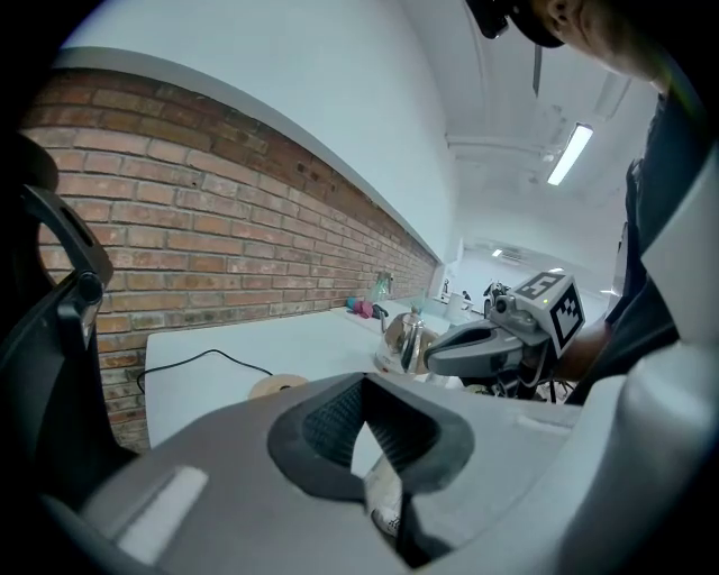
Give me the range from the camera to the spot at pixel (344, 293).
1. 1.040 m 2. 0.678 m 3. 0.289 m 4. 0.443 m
1.
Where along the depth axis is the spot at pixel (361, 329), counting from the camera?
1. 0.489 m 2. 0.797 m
2.
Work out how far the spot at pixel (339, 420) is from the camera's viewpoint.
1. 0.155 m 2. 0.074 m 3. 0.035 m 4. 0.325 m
2.
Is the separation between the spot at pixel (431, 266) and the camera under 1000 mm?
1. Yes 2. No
2.
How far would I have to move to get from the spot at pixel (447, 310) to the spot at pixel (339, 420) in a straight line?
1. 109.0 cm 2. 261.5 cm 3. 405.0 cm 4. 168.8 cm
4.
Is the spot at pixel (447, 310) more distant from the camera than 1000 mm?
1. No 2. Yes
2.
